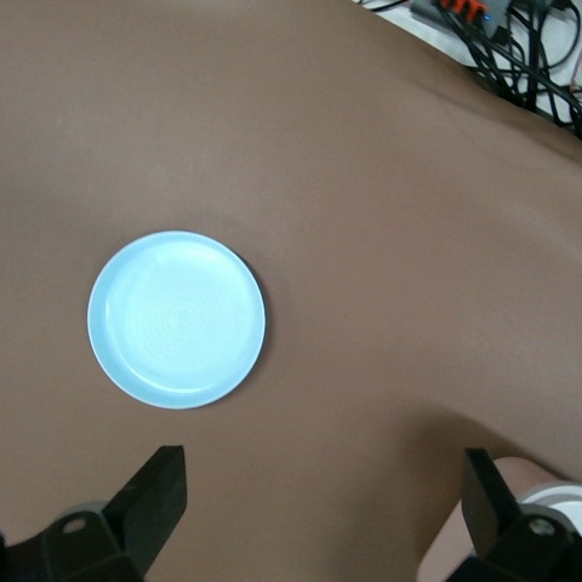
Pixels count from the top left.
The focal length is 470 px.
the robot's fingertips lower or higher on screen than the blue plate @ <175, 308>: Lower.
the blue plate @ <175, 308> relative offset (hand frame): 18.0 cm to the left, then 1.9 cm up, then 34.0 cm forward.
